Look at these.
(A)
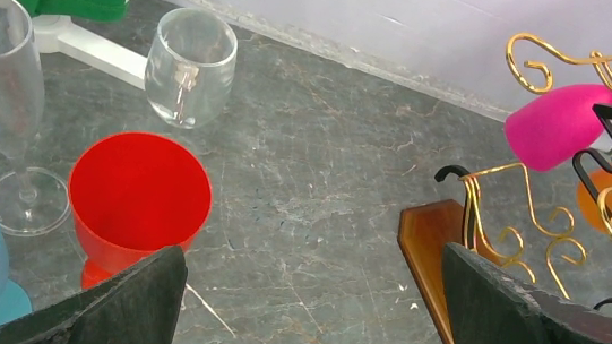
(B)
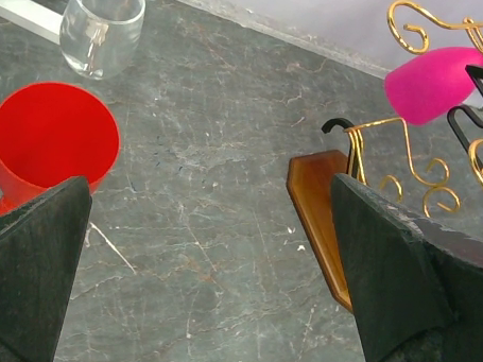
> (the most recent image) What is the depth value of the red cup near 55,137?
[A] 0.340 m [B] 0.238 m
[A]
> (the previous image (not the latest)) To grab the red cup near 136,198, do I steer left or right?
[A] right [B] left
[B]
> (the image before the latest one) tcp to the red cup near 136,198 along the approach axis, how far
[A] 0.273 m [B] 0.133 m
[B]
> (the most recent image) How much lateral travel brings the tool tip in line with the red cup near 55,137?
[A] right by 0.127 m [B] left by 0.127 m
[B]
